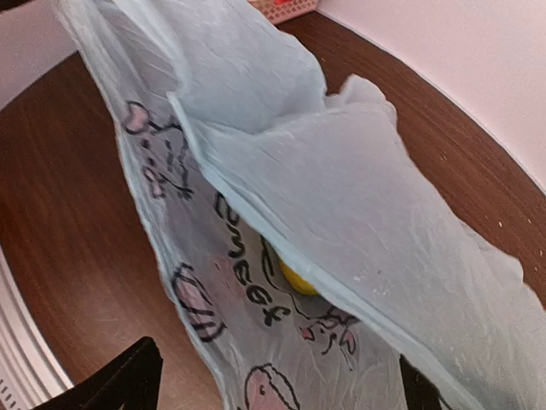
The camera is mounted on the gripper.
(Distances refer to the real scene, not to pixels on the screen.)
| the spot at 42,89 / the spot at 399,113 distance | 615 millimeters. |
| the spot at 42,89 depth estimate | 371 millimeters. |
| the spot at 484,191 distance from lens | 368 millimeters. |
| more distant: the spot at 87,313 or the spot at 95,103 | The spot at 95,103. |
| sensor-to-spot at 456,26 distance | 359 millimeters. |
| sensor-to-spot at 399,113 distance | 406 millimeters. |
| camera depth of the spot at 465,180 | 370 millimeters. |
